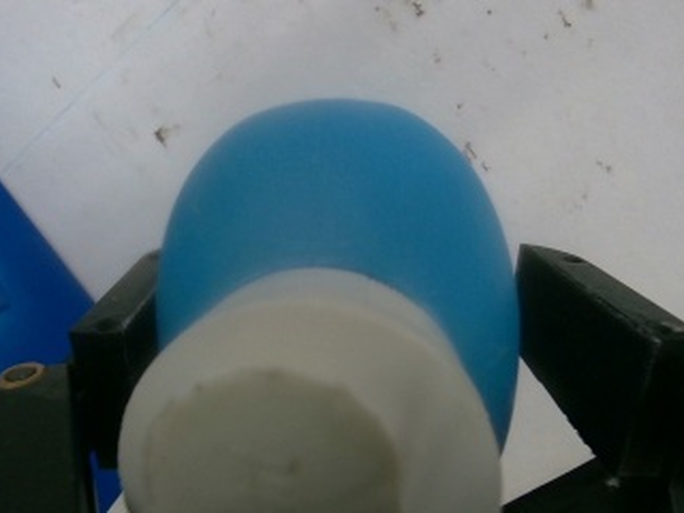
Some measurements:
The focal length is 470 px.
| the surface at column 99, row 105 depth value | 8.5 inches |
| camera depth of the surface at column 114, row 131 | 8.6 inches |
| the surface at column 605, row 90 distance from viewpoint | 8.0 inches |
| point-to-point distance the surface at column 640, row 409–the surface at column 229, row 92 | 7.7 inches |
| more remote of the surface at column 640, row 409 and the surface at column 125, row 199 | The surface at column 125, row 199 |
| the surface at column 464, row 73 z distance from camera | 8.1 inches |
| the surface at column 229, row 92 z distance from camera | 8.3 inches |
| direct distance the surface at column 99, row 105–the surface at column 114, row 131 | 0.5 inches |
